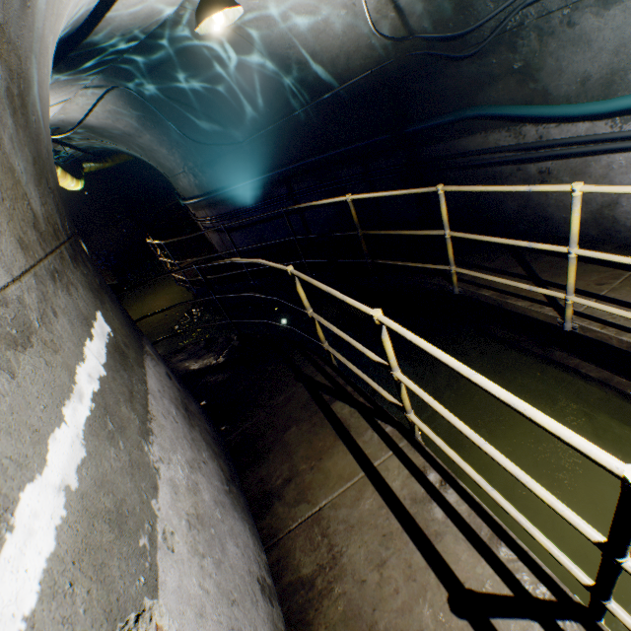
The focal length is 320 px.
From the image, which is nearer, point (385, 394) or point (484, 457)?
point (385, 394)

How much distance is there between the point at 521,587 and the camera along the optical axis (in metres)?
1.65

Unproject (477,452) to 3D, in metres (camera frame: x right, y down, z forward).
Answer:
(1.65, 1.39, 3.21)

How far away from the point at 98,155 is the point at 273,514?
47.4 feet

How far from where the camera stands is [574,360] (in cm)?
331

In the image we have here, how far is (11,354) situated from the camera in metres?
0.93

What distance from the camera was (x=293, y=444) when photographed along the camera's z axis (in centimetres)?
289

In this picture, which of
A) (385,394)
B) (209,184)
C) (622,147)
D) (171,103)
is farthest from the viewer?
(209,184)

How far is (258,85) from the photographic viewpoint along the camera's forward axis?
5.00 metres

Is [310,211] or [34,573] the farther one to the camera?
[310,211]

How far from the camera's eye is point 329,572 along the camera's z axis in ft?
6.58

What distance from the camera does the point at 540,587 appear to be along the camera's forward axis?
1623 mm

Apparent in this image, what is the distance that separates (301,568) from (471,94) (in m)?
4.95

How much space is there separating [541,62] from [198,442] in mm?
4667

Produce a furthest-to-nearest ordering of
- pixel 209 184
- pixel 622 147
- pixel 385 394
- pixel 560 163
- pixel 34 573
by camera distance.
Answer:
pixel 209 184, pixel 560 163, pixel 622 147, pixel 385 394, pixel 34 573

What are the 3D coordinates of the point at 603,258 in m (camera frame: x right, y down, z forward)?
(2.12, -0.42, 2.32)

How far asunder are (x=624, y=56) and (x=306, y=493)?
4447mm

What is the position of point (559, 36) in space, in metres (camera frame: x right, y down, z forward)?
(2.22, -2.54, 2.87)

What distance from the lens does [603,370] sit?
3.10 meters

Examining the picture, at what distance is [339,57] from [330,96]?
581 millimetres

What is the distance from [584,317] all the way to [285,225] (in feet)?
18.3

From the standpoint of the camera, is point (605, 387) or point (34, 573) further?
point (605, 387)

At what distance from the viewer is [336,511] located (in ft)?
7.50
